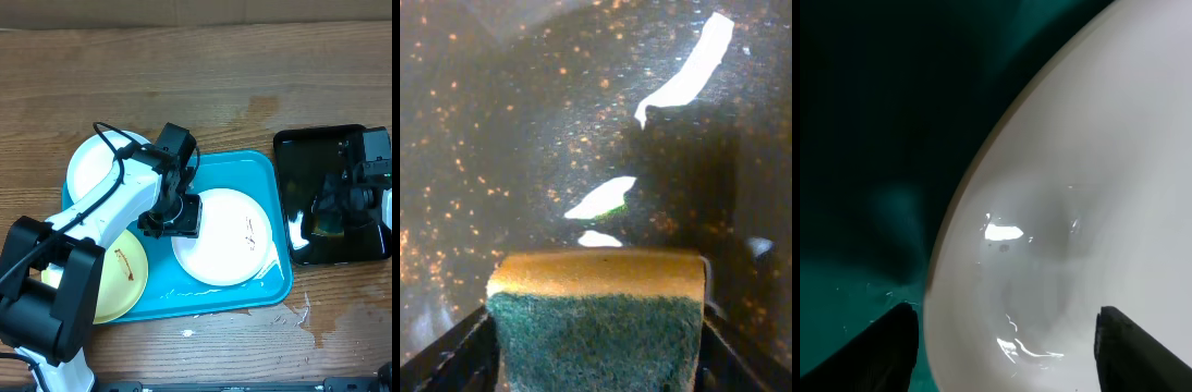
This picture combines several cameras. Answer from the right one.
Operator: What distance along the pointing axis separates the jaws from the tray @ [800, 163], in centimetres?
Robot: The tray @ [800, 163] is 0.6cm ahead.
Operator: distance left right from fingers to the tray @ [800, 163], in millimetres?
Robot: Maybe 47mm to the left.
